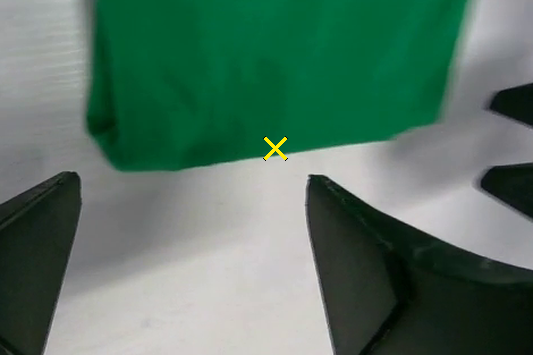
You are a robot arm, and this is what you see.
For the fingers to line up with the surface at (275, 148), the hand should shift 0.039 meters to the right.
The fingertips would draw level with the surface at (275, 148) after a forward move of 0.054 meters.
